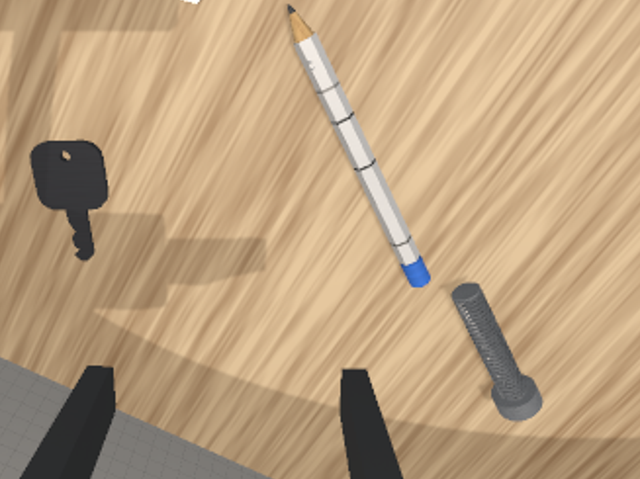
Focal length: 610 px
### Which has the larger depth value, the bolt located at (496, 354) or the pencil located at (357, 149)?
The bolt

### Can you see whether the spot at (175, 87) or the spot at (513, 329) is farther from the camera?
The spot at (513, 329)

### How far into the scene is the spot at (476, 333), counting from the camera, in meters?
About 0.246 m

